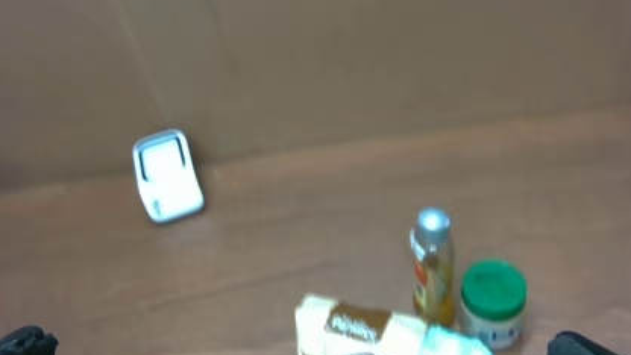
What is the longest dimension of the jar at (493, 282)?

Maybe 93 millimetres.

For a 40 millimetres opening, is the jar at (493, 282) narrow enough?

No.

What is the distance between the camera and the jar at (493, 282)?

Approximately 522 millimetres.

